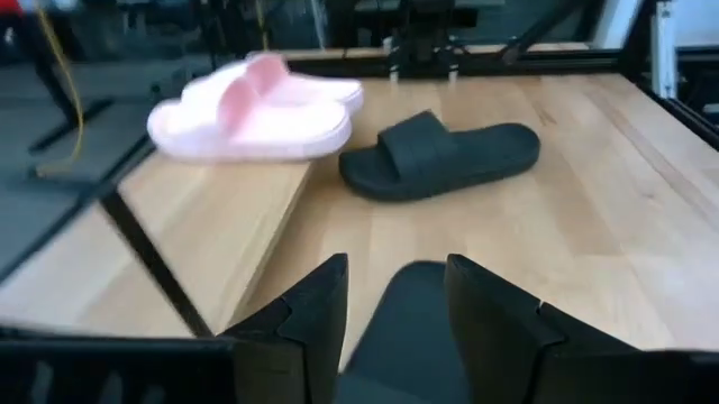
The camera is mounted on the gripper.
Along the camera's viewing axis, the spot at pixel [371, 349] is 0.247 metres out.
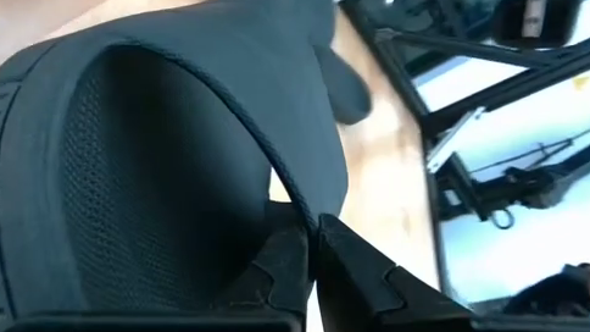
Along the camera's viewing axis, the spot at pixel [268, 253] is 0.079 metres out.
